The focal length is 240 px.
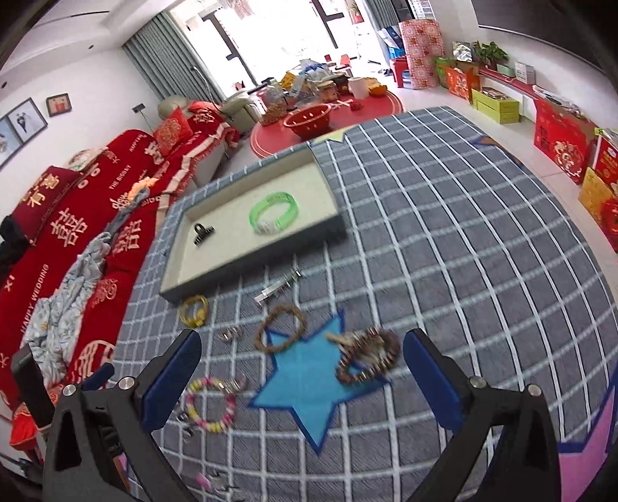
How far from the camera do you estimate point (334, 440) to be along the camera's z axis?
5.96 inches

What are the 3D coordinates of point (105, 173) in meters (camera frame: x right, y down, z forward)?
(-1.553, -0.626, 1.277)

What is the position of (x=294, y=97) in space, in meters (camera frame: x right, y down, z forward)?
(-0.068, -0.816, 1.085)

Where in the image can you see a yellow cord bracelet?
(195, 310)

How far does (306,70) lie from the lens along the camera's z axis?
3.629ft

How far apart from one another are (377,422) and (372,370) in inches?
1.82

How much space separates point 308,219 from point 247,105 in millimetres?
2397

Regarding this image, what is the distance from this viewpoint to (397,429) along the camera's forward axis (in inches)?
5.52

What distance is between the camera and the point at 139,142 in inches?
65.77

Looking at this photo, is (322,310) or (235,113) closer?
(322,310)

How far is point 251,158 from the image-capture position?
2000 mm

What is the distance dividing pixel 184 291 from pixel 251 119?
2.450 m

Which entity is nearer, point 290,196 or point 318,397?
point 318,397

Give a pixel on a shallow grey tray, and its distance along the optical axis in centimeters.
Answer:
[173, 288], 30.1 centimeters

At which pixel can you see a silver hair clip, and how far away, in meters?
[279,288], 0.269 meters

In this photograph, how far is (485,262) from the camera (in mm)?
193

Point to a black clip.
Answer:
(201, 232)

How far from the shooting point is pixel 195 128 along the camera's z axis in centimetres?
179.1

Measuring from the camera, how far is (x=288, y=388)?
0.643 ft

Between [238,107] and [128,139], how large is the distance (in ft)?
3.749

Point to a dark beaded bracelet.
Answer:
[366,360]

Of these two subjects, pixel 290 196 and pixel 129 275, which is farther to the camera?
pixel 129 275

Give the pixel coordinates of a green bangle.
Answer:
[275,212]
